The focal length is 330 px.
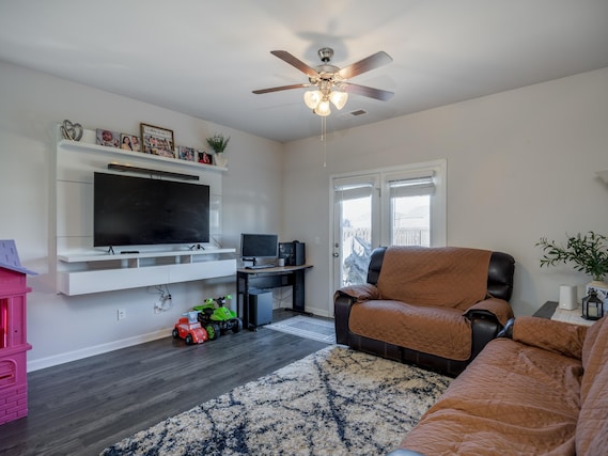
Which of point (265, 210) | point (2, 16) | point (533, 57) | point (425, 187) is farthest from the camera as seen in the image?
point (265, 210)

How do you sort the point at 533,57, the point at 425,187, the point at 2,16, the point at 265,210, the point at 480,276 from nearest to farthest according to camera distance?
the point at 2,16 < the point at 533,57 < the point at 480,276 < the point at 425,187 < the point at 265,210

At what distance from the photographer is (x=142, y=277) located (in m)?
3.37

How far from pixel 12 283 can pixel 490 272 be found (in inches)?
154

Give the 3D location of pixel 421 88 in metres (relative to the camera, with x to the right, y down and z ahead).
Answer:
(1.19, -1.41, 3.27)

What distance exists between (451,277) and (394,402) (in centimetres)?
147

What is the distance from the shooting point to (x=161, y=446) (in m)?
1.88

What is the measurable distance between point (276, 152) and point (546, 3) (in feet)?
12.6

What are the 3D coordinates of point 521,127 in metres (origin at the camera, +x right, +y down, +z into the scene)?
(2.21, -1.02, 3.26)

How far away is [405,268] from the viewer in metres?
3.55

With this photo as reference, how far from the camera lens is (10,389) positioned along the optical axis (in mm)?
2212

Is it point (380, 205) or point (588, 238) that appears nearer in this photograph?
point (588, 238)

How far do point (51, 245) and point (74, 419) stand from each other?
1.64 m

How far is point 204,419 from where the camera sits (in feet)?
7.05

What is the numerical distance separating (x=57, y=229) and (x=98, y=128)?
3.58 feet

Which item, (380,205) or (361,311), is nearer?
(361,311)

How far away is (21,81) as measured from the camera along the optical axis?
2.93m

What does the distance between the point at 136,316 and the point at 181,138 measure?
2.17m

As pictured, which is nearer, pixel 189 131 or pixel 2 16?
pixel 2 16

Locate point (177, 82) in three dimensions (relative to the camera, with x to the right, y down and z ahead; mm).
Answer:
(-1227, -1417, 3197)

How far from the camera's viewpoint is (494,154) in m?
3.43

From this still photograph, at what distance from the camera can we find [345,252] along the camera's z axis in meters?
4.65

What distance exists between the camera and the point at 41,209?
3034 millimetres
